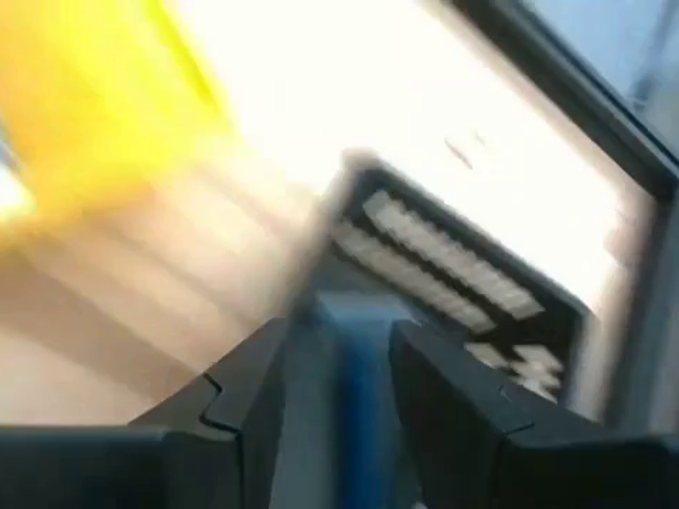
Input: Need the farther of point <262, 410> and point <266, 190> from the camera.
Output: Point <266, 190> is further.
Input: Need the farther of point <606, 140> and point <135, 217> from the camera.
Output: Point <606, 140> is further.
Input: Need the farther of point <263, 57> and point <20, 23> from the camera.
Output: Point <263, 57> is further.
